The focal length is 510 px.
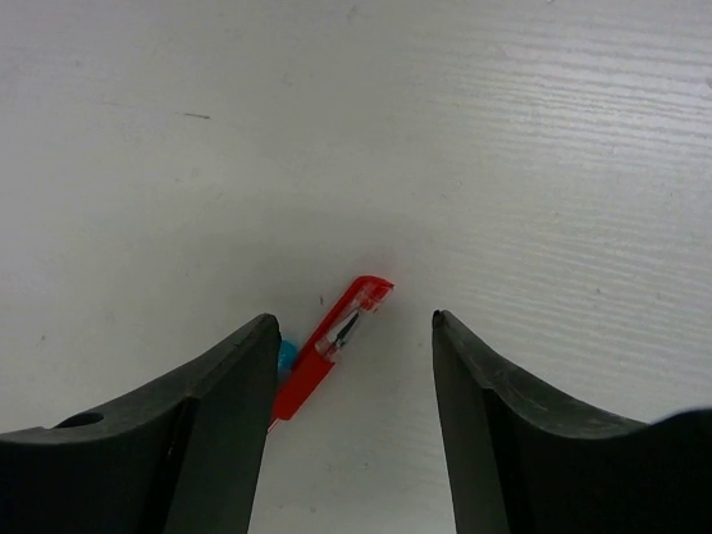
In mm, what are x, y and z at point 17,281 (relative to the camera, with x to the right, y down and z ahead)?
(-139, 6, 210)

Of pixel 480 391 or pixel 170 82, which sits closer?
pixel 480 391

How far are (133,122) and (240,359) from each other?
4.99 inches

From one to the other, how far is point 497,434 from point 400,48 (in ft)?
0.454

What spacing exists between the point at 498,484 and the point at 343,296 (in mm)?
119

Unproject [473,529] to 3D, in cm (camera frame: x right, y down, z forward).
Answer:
(2.0, 4.6, 8.8)

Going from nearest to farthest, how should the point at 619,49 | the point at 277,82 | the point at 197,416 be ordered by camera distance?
the point at 197,416 → the point at 619,49 → the point at 277,82

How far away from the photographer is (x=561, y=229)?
6.60 inches

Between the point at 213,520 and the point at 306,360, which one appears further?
the point at 306,360

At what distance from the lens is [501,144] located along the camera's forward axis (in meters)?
0.167

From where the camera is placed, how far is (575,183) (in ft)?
0.540

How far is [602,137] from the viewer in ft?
0.528

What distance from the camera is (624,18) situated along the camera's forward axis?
15.5 cm

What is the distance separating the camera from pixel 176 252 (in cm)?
19.5

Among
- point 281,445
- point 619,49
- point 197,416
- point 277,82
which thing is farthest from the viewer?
point 281,445

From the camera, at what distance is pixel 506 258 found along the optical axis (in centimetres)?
17.2

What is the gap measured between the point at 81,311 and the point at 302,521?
122mm

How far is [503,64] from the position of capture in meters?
0.163

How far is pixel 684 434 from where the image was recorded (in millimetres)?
33

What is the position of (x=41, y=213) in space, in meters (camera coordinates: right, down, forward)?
(-0.125, -0.021, 0.203)

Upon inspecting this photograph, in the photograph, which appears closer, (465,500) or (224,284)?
(465,500)

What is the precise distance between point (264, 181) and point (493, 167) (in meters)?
0.081

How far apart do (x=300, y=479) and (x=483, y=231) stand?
0.119 metres
